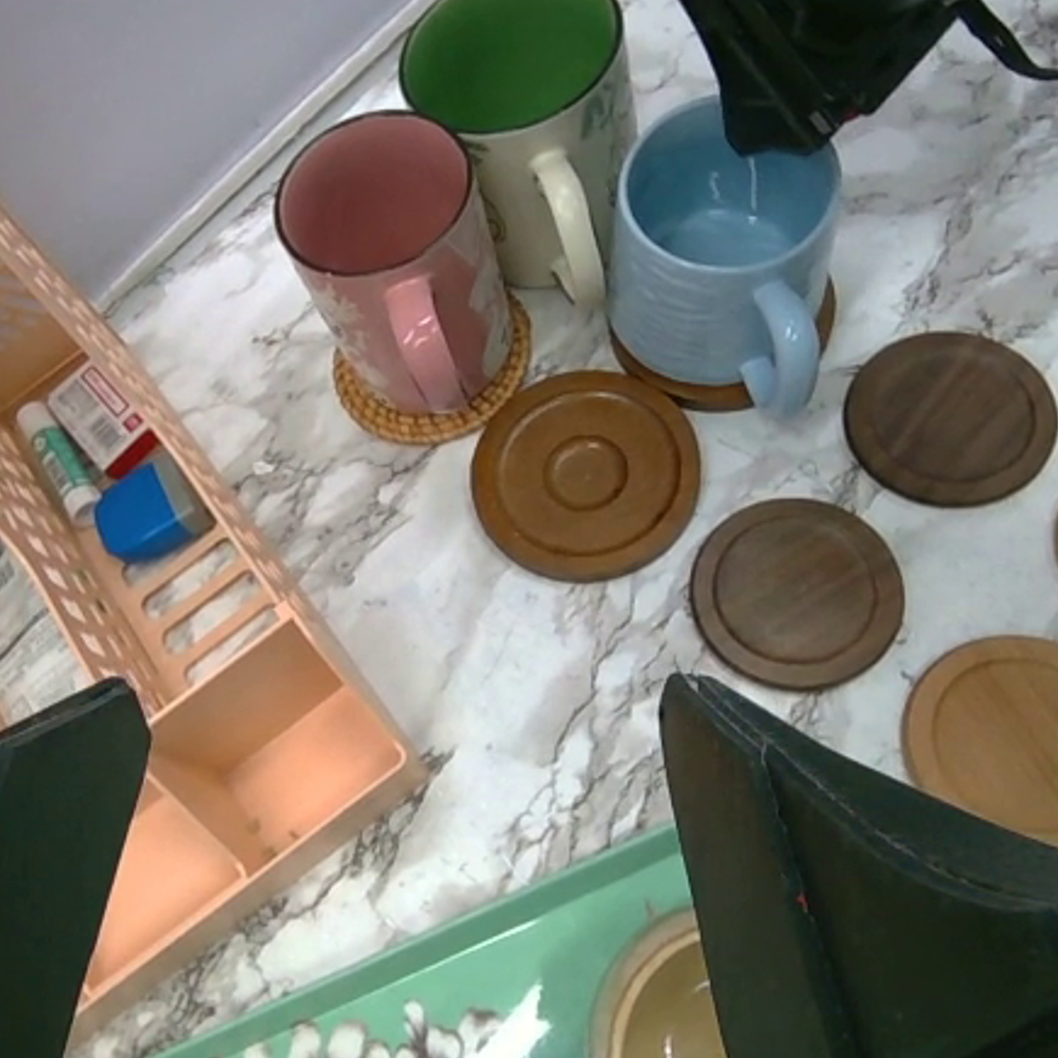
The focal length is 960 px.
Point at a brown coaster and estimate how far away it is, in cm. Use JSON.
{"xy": [796, 584], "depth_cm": 42.0}
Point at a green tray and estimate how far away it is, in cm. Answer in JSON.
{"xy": [490, 993], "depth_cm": 38.9}
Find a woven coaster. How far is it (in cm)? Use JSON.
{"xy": [402, 426], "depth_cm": 49.2}
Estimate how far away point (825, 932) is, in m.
0.087
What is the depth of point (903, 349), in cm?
44.8
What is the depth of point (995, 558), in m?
0.411
